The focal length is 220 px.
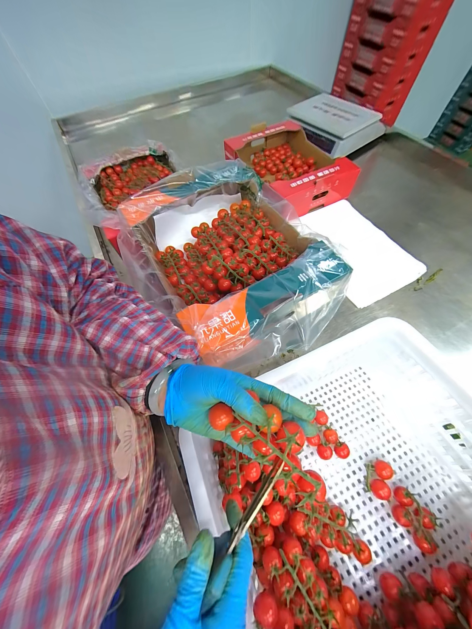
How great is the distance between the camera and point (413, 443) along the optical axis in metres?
0.399

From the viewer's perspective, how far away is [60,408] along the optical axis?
0.147 m

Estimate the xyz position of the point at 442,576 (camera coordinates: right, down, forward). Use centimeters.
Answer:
(27.0, 34.3, 28.6)

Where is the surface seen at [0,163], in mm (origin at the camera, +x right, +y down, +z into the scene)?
(-978, -627, 910)

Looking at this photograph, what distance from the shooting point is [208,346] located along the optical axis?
308 millimetres

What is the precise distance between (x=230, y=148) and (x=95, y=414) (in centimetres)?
90.1

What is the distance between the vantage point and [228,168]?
0.504 m

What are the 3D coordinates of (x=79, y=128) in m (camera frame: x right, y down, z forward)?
(-0.854, -1.018, 1.194)

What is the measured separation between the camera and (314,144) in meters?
0.845

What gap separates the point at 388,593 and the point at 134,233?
69.3cm

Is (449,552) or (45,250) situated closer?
(45,250)

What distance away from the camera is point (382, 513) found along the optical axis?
1.158 feet

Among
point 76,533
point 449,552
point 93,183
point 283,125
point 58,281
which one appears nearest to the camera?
point 76,533

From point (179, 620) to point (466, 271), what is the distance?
34.42 inches

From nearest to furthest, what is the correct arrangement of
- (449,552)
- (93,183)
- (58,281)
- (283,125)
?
1. (58,281)
2. (449,552)
3. (93,183)
4. (283,125)

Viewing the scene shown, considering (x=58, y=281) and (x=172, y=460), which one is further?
(x=172, y=460)

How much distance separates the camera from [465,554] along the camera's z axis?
1.051 ft

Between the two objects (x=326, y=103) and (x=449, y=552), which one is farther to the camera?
(x=326, y=103)

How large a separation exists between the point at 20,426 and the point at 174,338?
0.462ft

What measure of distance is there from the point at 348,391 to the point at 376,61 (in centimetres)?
180.8

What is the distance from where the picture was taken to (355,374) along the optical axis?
0.475 m

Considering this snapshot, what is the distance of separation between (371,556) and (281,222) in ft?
1.880

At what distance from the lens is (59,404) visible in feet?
0.486
